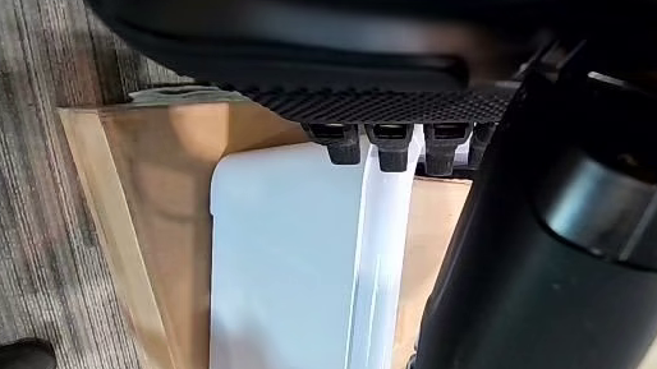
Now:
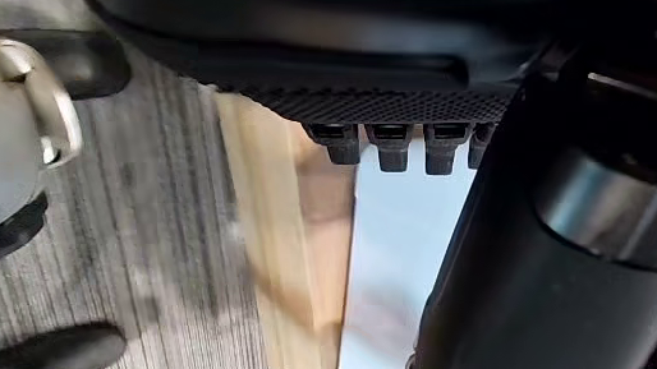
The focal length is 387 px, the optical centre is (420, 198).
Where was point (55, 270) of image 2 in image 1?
out of view
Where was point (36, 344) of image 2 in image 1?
out of view
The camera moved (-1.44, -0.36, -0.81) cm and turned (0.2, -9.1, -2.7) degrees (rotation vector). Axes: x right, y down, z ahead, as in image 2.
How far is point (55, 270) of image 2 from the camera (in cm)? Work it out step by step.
In image 1: out of view, so can't triangulate
Depth ≈ 49.1 cm
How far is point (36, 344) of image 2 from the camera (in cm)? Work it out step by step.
In image 1: out of view, so can't triangulate
Depth ≈ 48.5 cm
